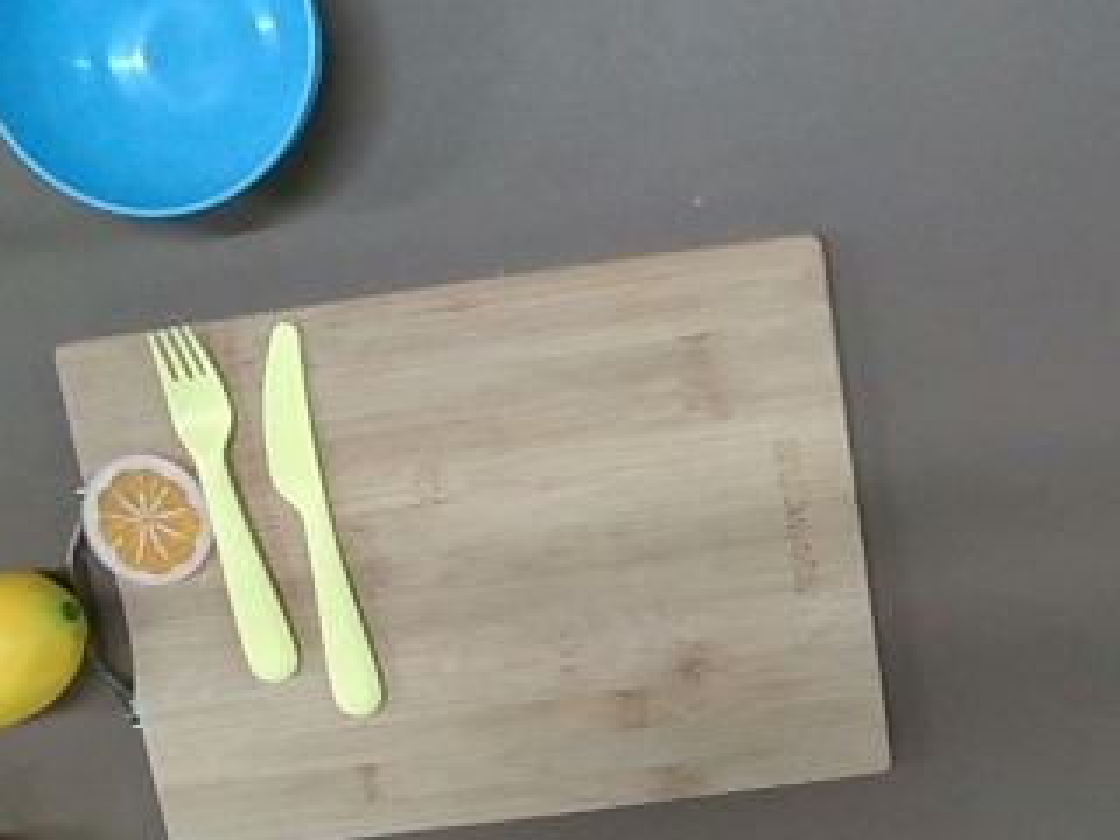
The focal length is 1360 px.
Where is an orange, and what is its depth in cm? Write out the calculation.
Pixel: (148, 526)
Opposite edges: (147, 456), (147, 582)
Size in the image = 582 - 456 = 126 px
Actual size ≈ 5.5 cm
Distance from the camera = focal length * actual size / size in the image = 1360 * 5.5 / 126 = 59.4 cm
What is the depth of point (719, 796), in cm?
61.5
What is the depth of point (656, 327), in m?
0.568
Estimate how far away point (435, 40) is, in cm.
56.2
